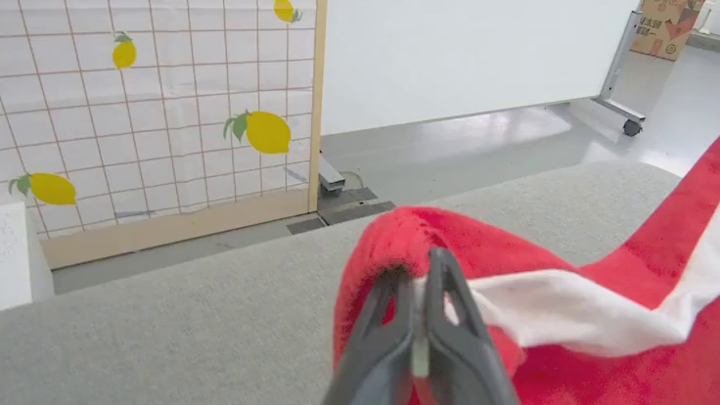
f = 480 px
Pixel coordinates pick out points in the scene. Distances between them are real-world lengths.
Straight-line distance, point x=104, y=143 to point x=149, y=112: 8 cm.
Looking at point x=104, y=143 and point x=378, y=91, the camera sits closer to point x=104, y=143.
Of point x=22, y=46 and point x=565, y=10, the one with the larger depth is point x=565, y=10.
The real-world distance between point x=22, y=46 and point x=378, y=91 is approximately 69 cm.
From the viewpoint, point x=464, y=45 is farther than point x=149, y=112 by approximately 43 cm.
